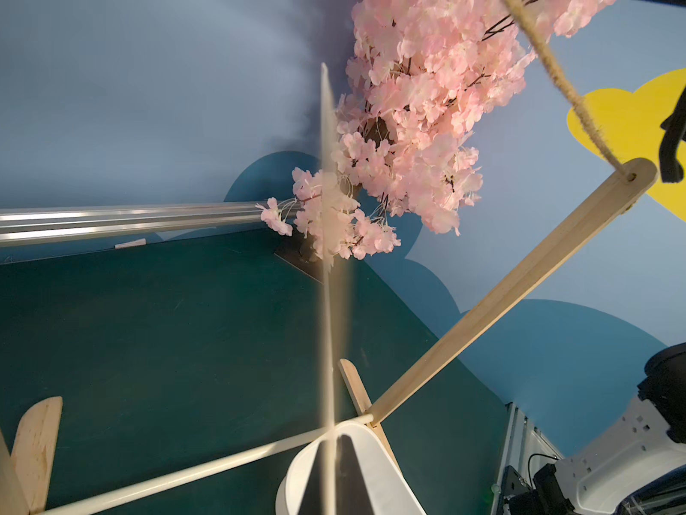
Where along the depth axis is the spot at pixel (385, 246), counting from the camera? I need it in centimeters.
About 48.2 centimeters.

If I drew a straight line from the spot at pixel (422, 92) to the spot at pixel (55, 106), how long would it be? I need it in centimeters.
About 46.9 centimeters.

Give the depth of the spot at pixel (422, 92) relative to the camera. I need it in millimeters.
About 457 millimeters.

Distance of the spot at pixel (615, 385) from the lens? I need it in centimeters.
About 64.8 centimeters.

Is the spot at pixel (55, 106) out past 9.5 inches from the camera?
Yes.

